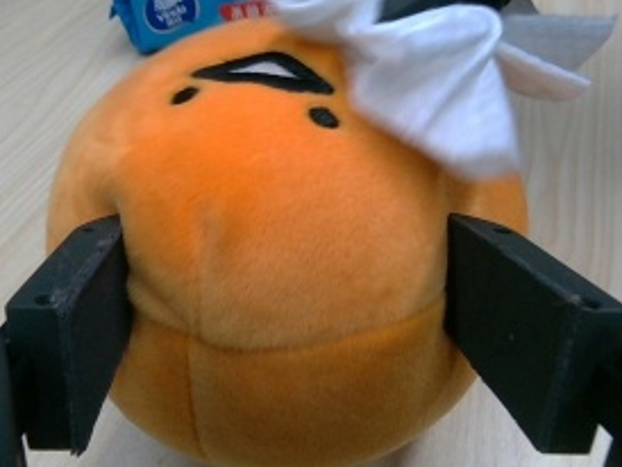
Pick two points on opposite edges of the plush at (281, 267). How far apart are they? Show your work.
Real size ~ 9.2 cm
Edges: (81, 122), (460, 396)
Apparent size = sqrt((460 - 81)**2 + (396 - 122)**2) = 468 px
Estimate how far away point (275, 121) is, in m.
0.083
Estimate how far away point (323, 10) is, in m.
0.096
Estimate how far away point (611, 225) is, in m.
0.186
